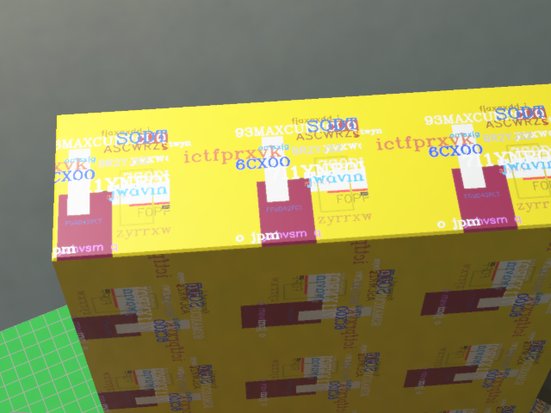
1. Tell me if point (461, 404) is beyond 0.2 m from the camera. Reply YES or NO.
YES
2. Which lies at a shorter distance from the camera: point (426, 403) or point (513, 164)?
point (513, 164)
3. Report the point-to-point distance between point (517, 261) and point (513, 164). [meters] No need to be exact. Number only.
0.03
